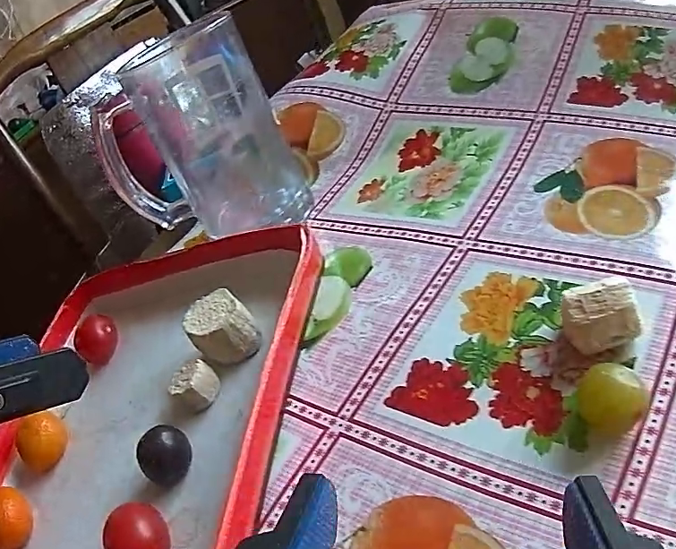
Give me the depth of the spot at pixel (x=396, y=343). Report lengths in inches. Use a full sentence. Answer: The camera sees the spot at pixel (x=396, y=343) at a depth of 10.1 in.
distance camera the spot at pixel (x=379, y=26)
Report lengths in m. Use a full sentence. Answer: The distance between the lens and the spot at pixel (x=379, y=26) is 0.467 m.
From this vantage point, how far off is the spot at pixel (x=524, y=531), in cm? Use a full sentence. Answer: Along the camera's viewing axis, the spot at pixel (x=524, y=531) is 16.6 cm out.
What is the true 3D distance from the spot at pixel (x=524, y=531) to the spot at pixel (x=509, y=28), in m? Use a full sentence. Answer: As the crow flies, the spot at pixel (x=524, y=531) to the spot at pixel (x=509, y=28) is 0.375 m.
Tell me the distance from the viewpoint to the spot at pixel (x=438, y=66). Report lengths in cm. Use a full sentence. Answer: From the viewpoint of this photo, the spot at pixel (x=438, y=66) is 41.6 cm away.
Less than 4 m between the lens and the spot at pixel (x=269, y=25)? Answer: yes
